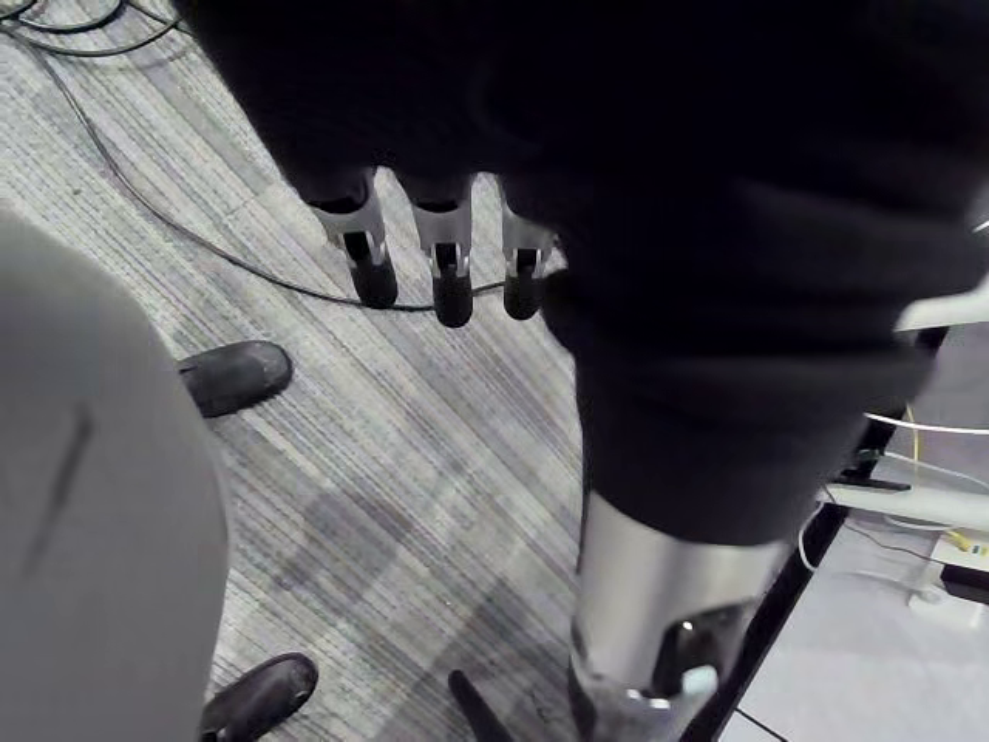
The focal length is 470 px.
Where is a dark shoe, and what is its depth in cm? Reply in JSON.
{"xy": [232, 377], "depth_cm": 52.2}
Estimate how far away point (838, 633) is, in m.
0.760
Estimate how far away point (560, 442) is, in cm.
71.9
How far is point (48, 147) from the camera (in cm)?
47.4
